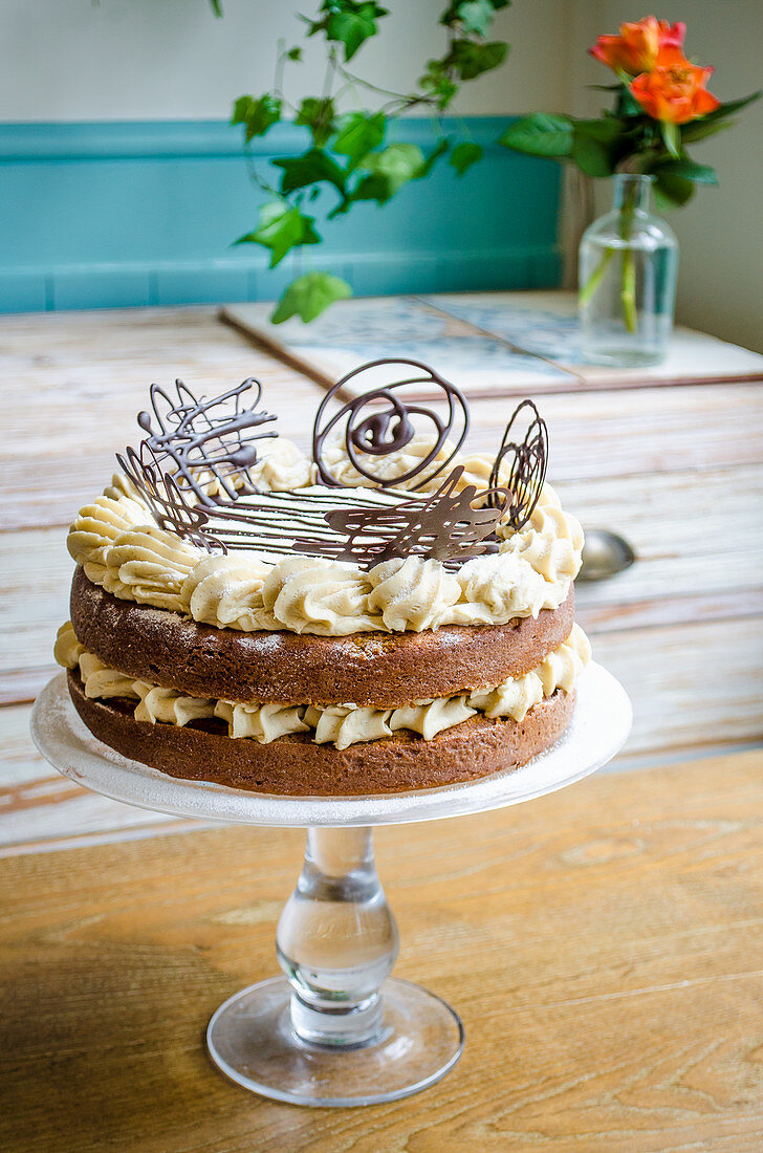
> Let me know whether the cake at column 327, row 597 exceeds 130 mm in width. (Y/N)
Y.
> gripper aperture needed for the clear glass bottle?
About 68 mm.
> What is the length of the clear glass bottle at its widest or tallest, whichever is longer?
About 137 mm.
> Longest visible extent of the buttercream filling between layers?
About 213 mm.
